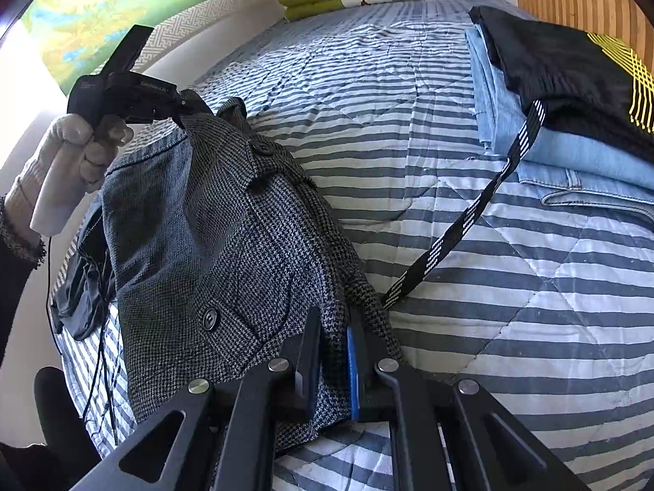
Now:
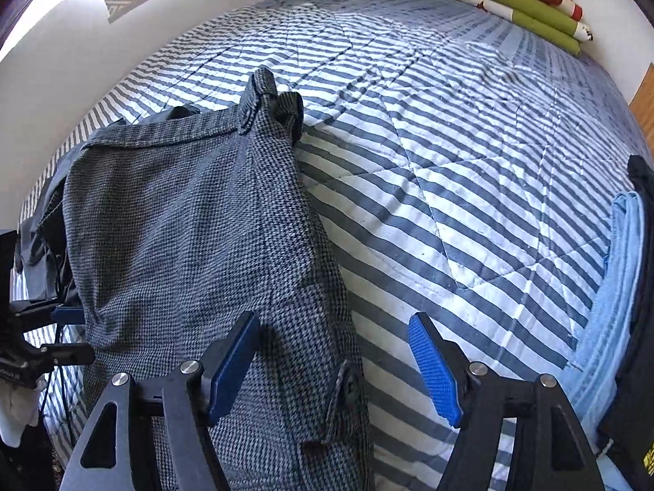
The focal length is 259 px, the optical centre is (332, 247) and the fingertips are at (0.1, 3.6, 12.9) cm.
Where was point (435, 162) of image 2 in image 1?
[332, 91]
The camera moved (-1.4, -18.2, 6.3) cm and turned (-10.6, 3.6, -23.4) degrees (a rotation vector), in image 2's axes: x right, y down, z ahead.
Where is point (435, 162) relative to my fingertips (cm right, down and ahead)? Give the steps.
Same point in image 1: (332, 91)
Lens distortion: too large to triangulate
Depth: about 21.4 cm
Right of the camera: about 9.4 cm
Down from the camera: about -7.7 cm
Offset = (right, down, depth) - fingertips = (9.4, -7.7, 21.4) - (0.1, 3.6, 12.9) = (9.3, -11.3, 8.5) cm
Is that point where the fingertips would close? no
